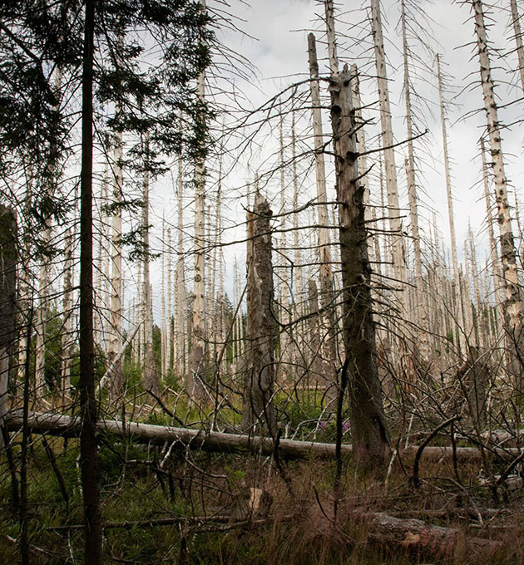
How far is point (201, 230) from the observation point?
12359 mm

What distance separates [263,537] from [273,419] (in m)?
1.95

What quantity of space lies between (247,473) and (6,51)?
3869mm

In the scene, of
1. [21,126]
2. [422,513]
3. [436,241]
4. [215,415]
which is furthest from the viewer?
[436,241]

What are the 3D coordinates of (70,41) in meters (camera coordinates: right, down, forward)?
(-1.25, -1.58, 2.80)

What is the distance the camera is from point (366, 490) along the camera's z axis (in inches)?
145

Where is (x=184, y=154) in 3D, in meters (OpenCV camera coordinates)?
(-0.65, -1.06, 3.56)

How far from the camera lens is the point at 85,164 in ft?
8.61

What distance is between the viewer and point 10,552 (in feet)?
9.43

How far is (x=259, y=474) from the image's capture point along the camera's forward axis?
12.9 feet

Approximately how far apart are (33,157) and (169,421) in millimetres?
4593

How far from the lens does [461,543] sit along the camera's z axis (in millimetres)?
2832

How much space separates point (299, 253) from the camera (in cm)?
2422

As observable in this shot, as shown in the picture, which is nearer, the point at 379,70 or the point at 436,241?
the point at 379,70

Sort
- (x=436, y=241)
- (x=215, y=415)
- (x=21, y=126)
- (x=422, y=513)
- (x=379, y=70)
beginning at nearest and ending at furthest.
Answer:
(x=21, y=126) → (x=422, y=513) → (x=215, y=415) → (x=379, y=70) → (x=436, y=241)

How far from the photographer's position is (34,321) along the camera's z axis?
283 cm

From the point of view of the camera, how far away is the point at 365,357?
4125mm

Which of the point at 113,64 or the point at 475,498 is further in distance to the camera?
the point at 475,498

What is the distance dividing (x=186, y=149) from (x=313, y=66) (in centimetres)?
1048

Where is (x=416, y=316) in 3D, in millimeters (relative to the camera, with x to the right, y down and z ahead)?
(5954, 1332, 16531)

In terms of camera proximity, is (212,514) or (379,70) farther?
(379,70)

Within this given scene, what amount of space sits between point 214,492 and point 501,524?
237 centimetres

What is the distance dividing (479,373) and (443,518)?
1.86 m
